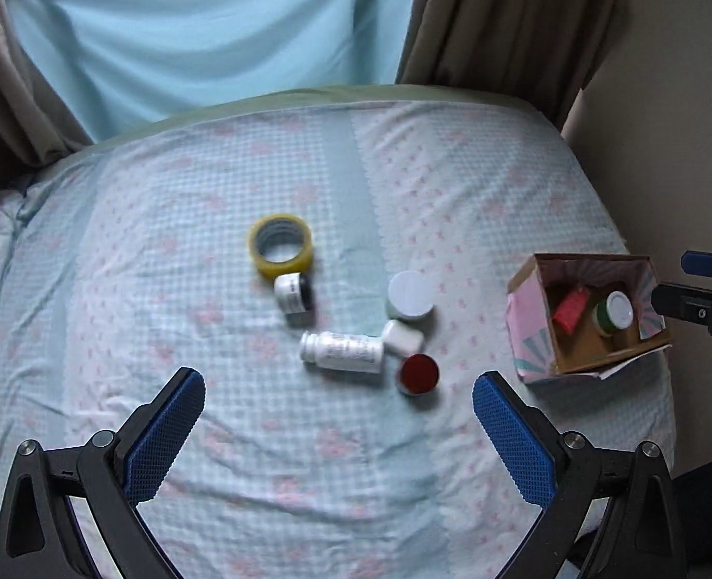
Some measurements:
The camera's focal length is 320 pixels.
From the camera, the spot at pixel 427,178 is more distant than the spot at pixel 297,294 by 158 mm.
The spot at pixel 133,218 and the spot at pixel 191,415 sit about 620 mm from each other.
The depth at the spot at pixel 191,415 is 90 mm.
Between the spot at pixel 159,181 and the spot at pixel 301,361, the greater distance from the camera belongs to the spot at pixel 159,181.
The spot at pixel 133,218 has a depth from the camera of 523 mm.
The spot at pixel 448,243 is at a depth of 524 mm.
